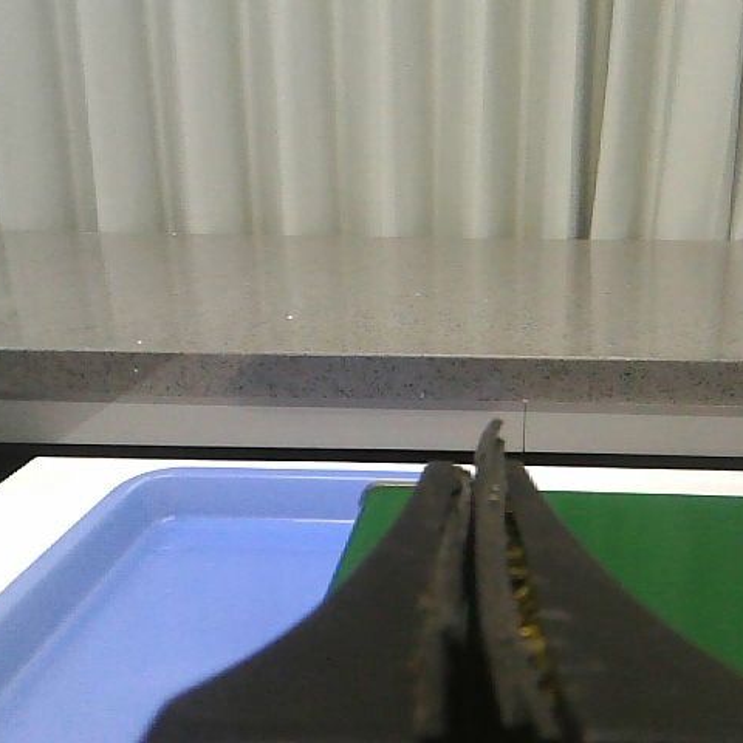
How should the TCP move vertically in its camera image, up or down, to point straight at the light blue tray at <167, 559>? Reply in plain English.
The gripper should go down.

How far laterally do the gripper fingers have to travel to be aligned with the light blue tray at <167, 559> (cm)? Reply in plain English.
18.5 cm to the left or so.

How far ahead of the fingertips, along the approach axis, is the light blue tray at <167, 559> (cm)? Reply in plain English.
30.1 cm forward.

